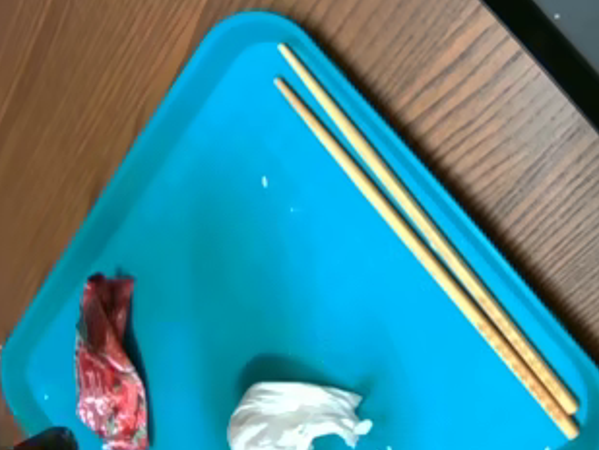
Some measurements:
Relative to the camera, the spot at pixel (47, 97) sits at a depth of 46.0 centimetres.
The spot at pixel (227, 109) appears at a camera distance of 37.4 centimetres.
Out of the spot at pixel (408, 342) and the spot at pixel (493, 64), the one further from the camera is the spot at pixel (408, 342).
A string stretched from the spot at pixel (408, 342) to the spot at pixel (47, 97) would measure 30.1 centimetres.
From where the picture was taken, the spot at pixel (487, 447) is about 33.2 centimetres away.
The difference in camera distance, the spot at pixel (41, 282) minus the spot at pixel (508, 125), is 22.3 centimetres.
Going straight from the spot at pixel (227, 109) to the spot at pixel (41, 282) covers 23.7 centimetres.
